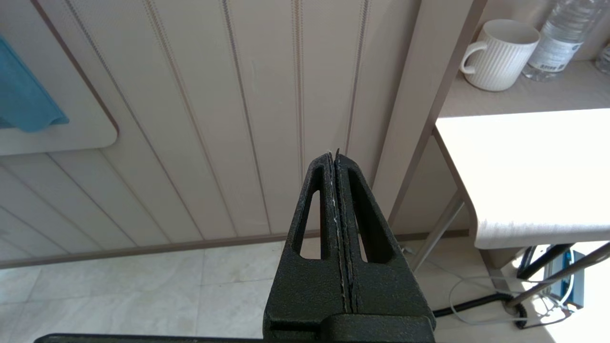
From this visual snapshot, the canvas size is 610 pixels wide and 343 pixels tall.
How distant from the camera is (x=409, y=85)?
0.63 meters

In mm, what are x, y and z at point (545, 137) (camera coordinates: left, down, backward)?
(-391, -55, -503)

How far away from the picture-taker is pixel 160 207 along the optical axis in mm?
980

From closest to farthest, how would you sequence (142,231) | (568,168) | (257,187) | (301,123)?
(568,168) < (301,123) < (257,187) < (142,231)

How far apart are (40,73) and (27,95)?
52 mm

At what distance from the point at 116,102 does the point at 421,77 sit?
63.1 cm

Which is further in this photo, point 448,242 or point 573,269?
point 448,242

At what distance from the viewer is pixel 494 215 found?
0.43 metres

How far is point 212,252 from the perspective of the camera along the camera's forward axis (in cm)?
117.4

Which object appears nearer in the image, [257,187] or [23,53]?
[23,53]

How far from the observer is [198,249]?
1181 millimetres

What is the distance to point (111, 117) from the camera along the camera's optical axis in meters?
0.70

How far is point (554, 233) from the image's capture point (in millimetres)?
457

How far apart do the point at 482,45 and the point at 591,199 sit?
0.986ft

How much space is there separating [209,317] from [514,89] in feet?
3.50

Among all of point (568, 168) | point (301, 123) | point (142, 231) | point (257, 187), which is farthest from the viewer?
point (142, 231)

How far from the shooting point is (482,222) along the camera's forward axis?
0.44 metres

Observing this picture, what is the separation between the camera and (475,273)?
113.5 cm

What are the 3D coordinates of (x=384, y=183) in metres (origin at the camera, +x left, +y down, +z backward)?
(-0.215, 0.029, -0.843)

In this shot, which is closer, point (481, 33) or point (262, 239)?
point (481, 33)

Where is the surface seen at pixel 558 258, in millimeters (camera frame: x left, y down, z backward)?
(-910, 311, -1109)

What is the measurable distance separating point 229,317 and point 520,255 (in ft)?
3.34

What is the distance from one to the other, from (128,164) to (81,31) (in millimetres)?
359
